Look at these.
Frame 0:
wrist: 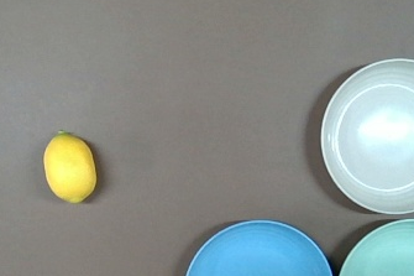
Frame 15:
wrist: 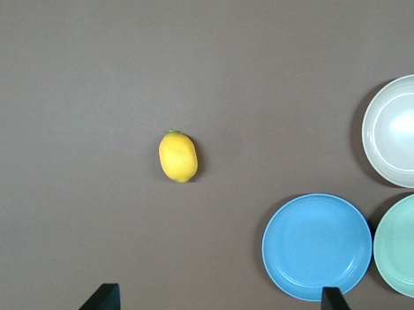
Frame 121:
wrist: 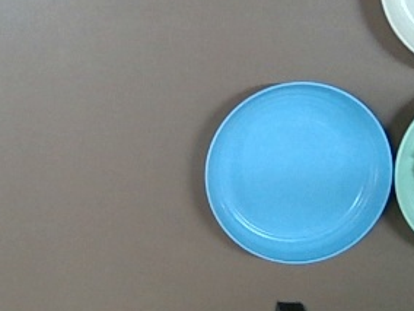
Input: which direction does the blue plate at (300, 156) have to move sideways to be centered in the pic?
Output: left
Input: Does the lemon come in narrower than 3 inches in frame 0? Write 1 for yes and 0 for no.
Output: 1
